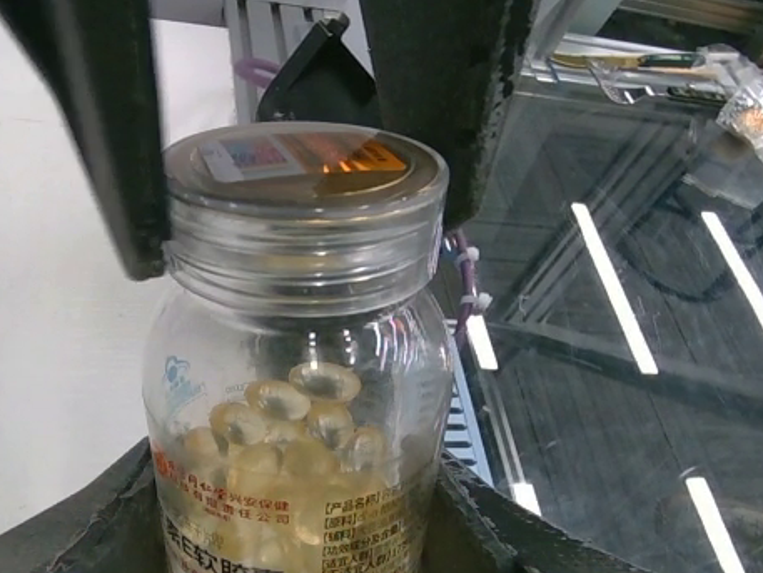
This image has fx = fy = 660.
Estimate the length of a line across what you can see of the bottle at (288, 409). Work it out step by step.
Real size ≈ 4.8 cm
Endpoints: (147, 409), (446, 409)
Size in pixels = 446 - 147 = 299 px
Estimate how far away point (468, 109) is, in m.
0.090
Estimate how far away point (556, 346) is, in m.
0.434
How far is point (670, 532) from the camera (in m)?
0.377
